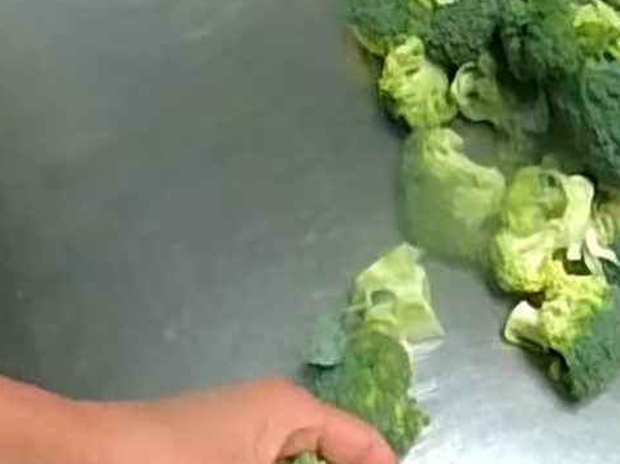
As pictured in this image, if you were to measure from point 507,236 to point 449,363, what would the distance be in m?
0.07

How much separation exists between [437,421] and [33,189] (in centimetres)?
24.6

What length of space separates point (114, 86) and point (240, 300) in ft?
0.48

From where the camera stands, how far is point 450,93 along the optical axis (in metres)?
0.55

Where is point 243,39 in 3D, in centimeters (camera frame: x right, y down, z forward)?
(-3.8, -10.9, 58.4)

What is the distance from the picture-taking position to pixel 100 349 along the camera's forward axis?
535 mm

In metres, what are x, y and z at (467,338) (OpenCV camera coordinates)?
(0.077, 0.052, 0.502)

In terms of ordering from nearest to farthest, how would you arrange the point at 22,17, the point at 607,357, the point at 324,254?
the point at 607,357 → the point at 324,254 → the point at 22,17

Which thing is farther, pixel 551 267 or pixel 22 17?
pixel 22 17

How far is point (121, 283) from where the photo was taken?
1.765ft

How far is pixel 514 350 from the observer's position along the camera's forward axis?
49.6cm

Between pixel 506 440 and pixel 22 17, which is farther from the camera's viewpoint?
pixel 22 17

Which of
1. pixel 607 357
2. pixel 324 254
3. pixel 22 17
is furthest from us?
pixel 22 17

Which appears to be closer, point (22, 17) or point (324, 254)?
point (324, 254)

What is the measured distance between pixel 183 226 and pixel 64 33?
151mm

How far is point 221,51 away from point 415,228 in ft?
0.51

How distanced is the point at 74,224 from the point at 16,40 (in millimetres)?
126

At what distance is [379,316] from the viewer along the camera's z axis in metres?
0.48

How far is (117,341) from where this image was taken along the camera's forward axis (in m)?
0.53

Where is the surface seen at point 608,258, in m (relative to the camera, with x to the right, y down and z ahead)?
(0.142, 0.013, 0.486)

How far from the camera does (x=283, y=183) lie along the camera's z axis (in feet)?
1.78

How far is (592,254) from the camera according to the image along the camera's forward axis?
0.49 meters

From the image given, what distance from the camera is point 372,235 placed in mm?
532
